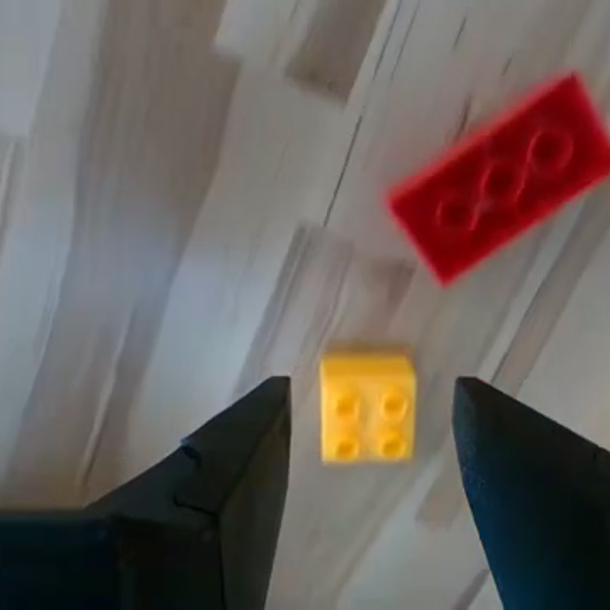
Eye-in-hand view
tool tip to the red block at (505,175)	9.1 centimetres
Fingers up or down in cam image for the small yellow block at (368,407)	down
